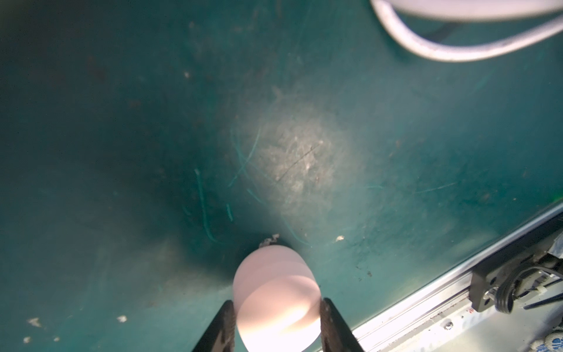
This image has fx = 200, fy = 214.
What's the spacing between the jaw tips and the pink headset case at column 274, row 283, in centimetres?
The pink headset case at column 274, row 283 is 2.1 cm away.

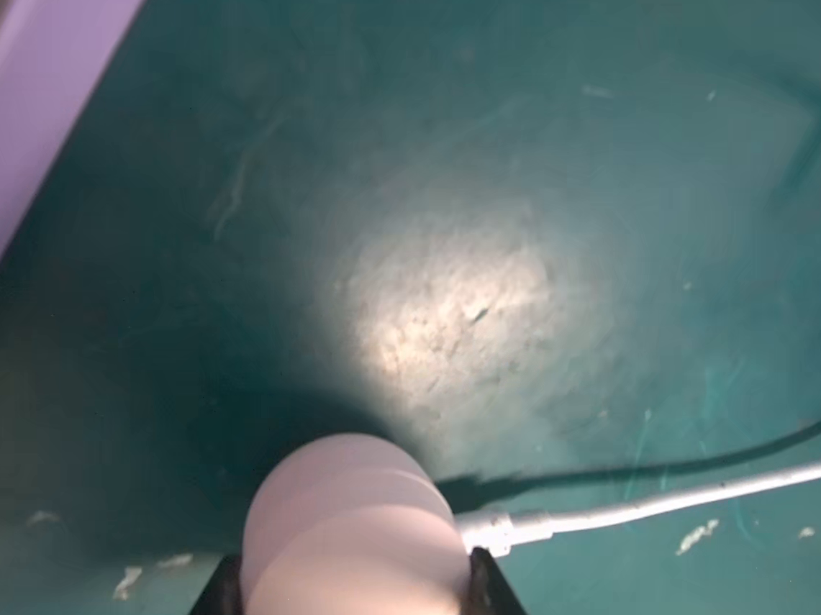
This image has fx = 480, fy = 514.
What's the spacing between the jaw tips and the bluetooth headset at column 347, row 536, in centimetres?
The bluetooth headset at column 347, row 536 is 2.4 cm away.

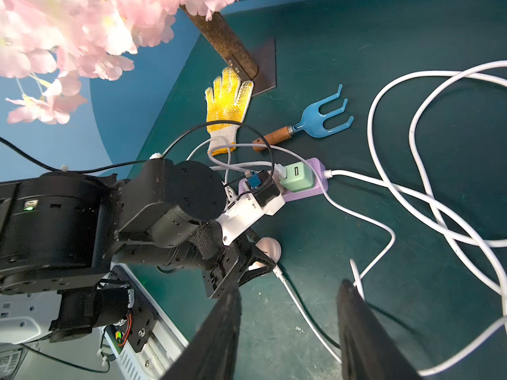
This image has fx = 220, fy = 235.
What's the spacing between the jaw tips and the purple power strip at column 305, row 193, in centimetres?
The purple power strip at column 305, row 193 is 26.6 cm away.

